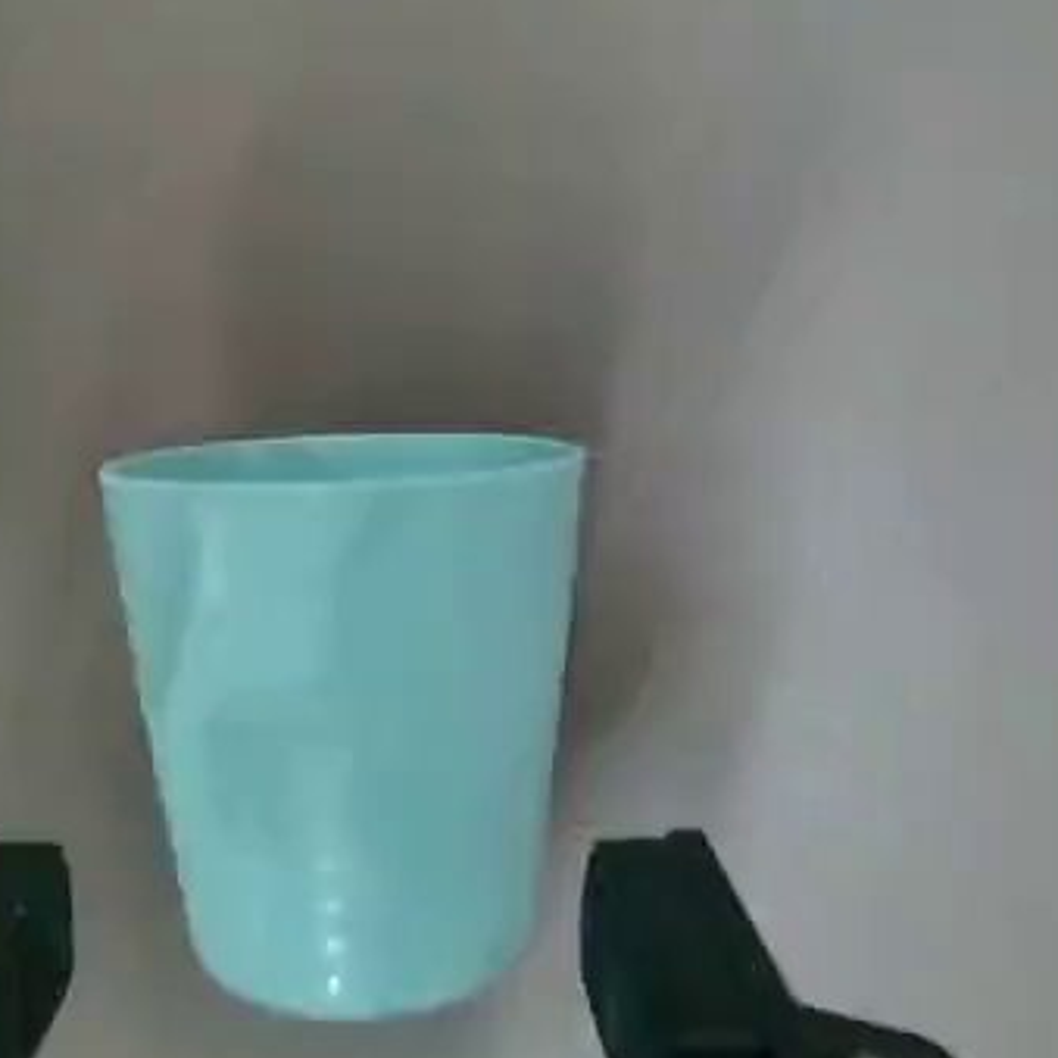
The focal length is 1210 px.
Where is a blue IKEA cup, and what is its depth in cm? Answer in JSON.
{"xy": [344, 597], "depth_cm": 16.3}
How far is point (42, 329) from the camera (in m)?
0.234
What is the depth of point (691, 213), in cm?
22.2
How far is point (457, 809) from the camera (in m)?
0.173
